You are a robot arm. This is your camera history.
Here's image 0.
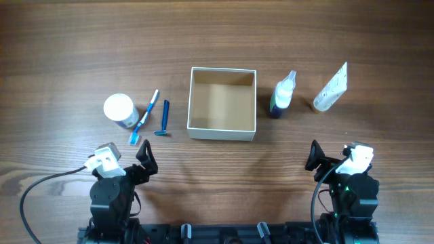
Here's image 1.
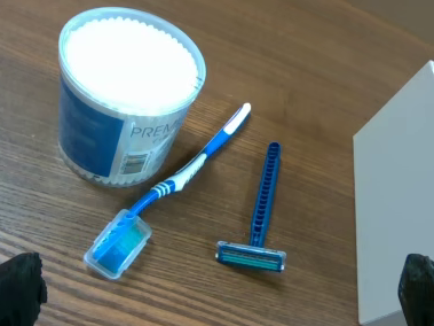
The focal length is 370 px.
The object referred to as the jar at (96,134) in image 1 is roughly 0.109 metres long.
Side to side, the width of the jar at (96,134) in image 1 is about 0.073 metres.
